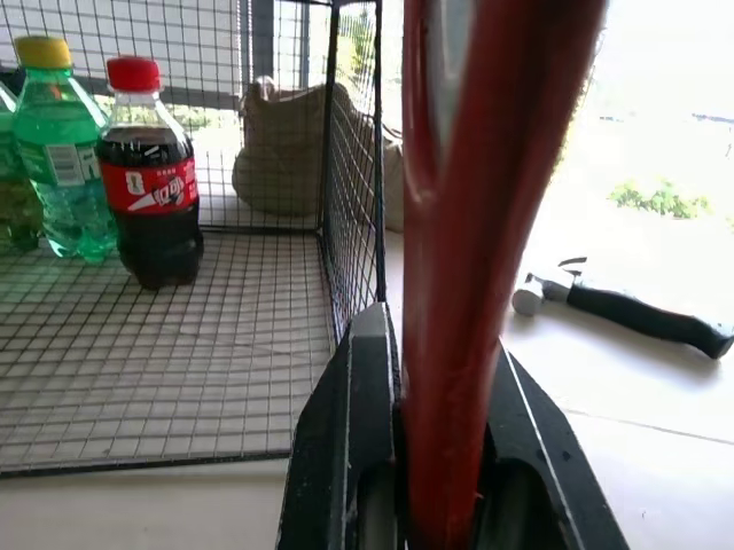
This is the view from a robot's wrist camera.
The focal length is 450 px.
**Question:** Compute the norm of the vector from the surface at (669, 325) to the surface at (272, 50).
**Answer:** 67.0 cm

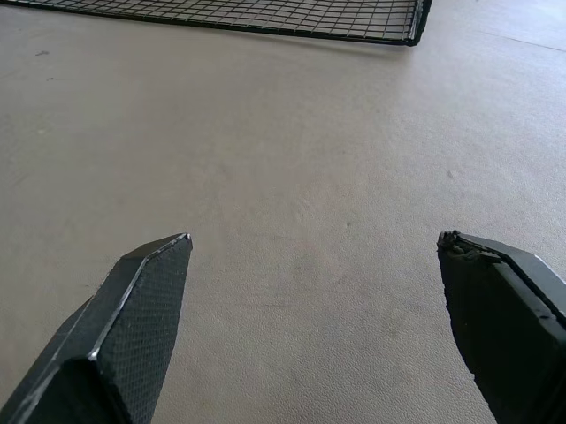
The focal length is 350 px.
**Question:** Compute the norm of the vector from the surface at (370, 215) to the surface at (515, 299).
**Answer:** 7.9 cm

